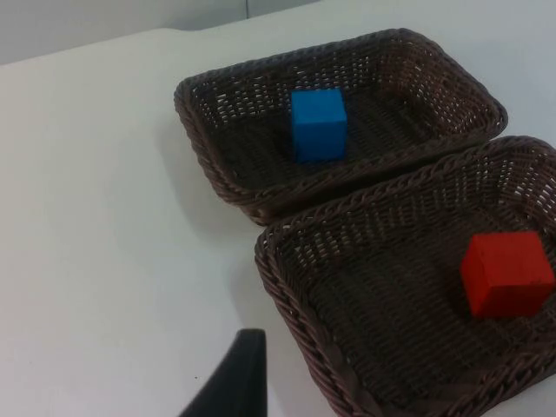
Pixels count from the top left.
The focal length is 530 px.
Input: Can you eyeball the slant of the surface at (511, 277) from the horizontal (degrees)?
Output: Approx. 3°.
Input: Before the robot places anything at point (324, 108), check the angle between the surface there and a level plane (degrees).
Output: Approx. 1°.
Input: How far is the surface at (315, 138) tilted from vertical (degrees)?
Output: Approx. 1°.
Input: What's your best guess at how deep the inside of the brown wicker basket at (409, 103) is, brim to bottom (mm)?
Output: Approx. 55 millimetres.
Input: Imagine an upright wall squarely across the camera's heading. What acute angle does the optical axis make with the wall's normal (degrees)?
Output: Approx. 48°.
